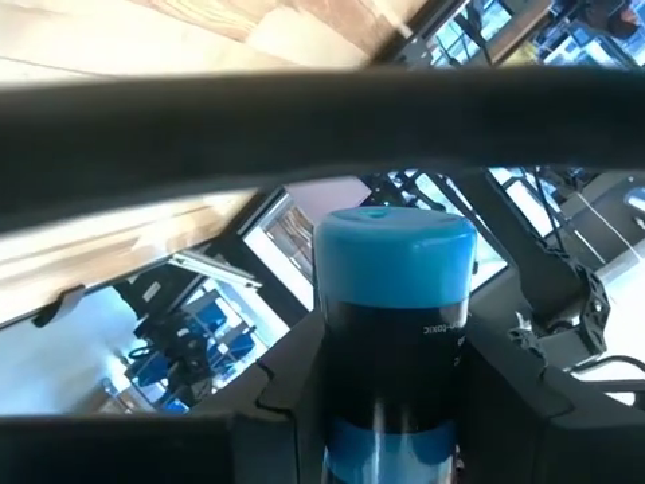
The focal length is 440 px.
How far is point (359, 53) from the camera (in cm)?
51.9
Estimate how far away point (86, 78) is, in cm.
23.0
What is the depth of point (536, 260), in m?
0.53
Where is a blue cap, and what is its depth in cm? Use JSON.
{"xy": [394, 250], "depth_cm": 7.5}
